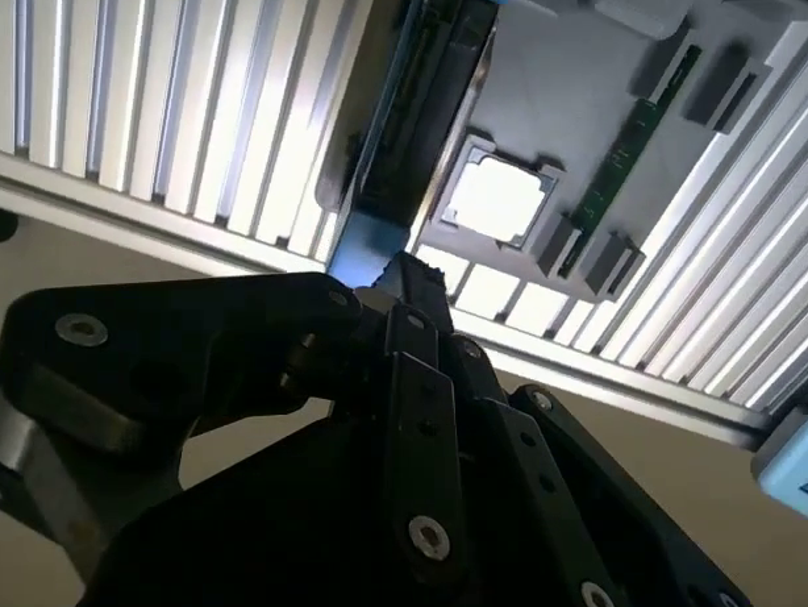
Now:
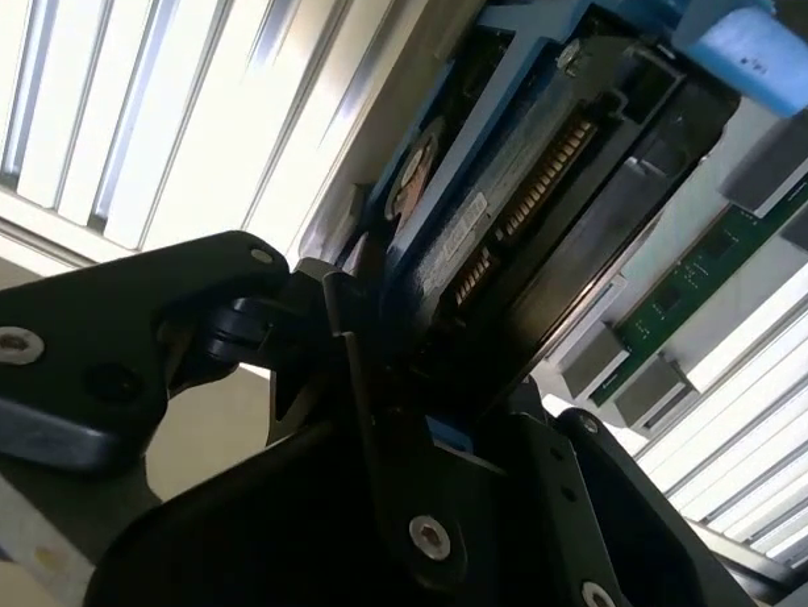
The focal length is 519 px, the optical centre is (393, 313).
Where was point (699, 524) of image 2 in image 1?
[680, 385]
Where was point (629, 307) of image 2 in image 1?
[579, 198]
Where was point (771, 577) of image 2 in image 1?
[752, 425]
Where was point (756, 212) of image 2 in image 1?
[651, 100]
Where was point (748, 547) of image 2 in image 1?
[727, 400]
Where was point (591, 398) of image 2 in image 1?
[559, 274]
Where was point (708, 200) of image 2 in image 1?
[622, 100]
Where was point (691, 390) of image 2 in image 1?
[639, 254]
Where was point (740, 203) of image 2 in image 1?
[643, 96]
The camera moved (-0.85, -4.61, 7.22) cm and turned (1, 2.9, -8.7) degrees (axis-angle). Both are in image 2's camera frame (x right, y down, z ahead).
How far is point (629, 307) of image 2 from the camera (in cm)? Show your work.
Match in image 1: (579, 198)
Lens distortion: small
With the camera's turn undone = (579, 198) rotated by (-1, -2.9, 8.7) degrees = (564, 236)
Shift in y = 236 - 307 = -71 px
Pixels from centre = 236 - 313 = -77 px
Depth = (focal length * move down - pixels from centre * move ahead) / shift = (519 * (-4.61) - (-77) * 7.22) / (-71) = (-2392.59 - (-555.94)) / (-71) = -1836.65 / (-71) = 25.9 cm
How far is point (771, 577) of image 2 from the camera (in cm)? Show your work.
Match in image 1: (752, 425)
Lens distortion: small
With the camera's turn undone = (752, 425) rotated by (-1, -2.9, 8.7) degrees = (695, 480)
Shift in y = 480 - 577 = -97 px
Pixels from centre = 480 - 313 = 167 px
Depth = (focal length * move down - pixels from centre * move ahead) / shift = (519 * (-4.61) - 167 * 7.22) / (-97) = (-2392.59 - 1205.74) / (-97) = -3598.33 / (-97) = 37.1 cm
